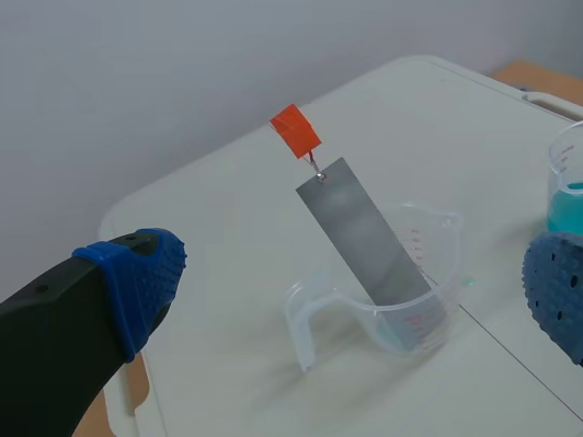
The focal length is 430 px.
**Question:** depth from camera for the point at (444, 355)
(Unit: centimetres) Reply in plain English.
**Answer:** From where the picture was taken, the point at (444, 355) is about 31.6 cm away.

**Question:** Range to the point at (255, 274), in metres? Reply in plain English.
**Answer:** From where the picture was taken, the point at (255, 274) is about 0.433 m away.

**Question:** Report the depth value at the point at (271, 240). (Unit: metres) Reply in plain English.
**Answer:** Seen from the camera, the point at (271, 240) lies at a depth of 0.462 m.

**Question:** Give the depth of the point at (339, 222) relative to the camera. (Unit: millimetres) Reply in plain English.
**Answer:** The point at (339, 222) has a depth from the camera of 313 mm.

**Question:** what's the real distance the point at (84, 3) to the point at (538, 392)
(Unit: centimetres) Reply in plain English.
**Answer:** The actual distance between the point at (84, 3) and the point at (538, 392) is close to 67.1 cm.

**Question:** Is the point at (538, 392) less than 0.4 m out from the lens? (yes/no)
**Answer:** Yes

